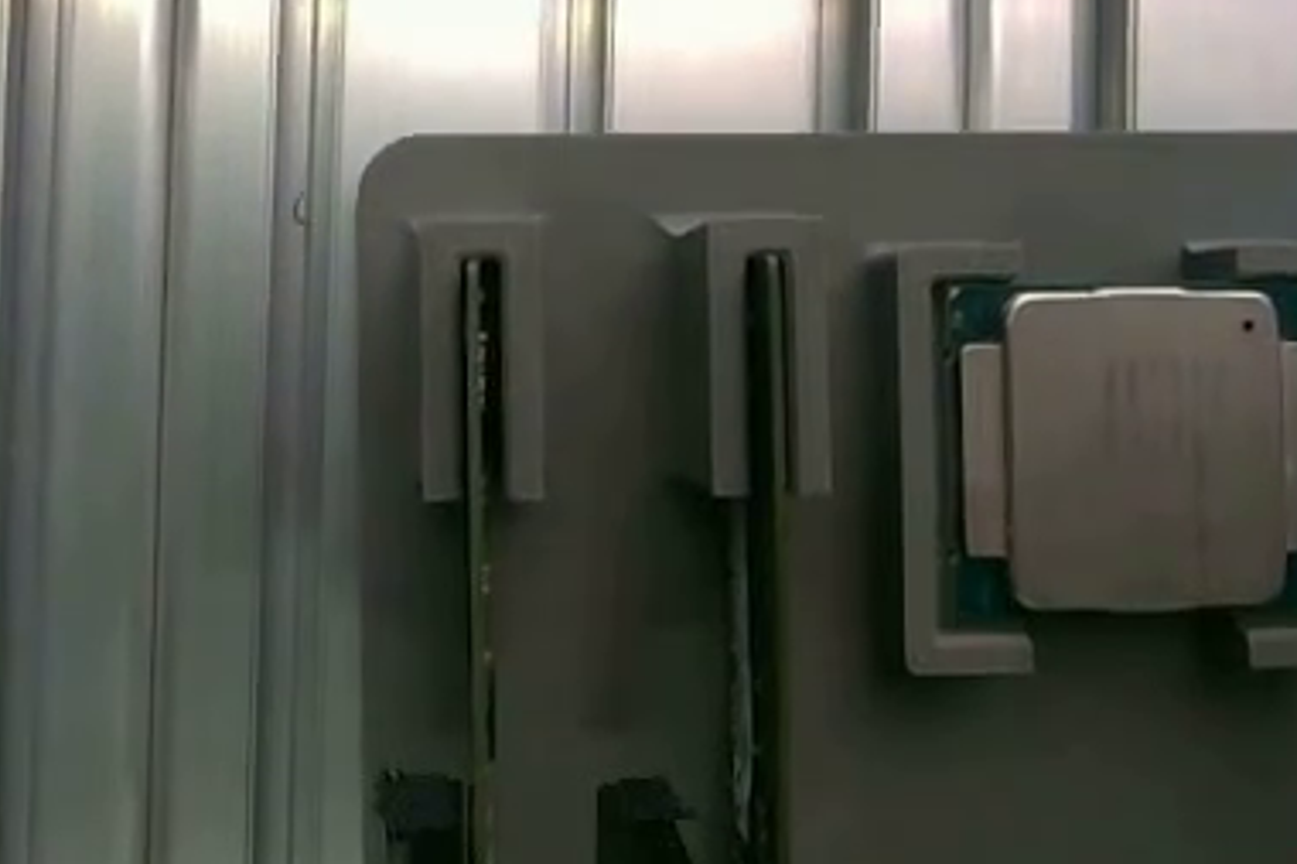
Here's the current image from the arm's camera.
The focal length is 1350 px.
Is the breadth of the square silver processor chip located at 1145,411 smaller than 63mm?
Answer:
yes
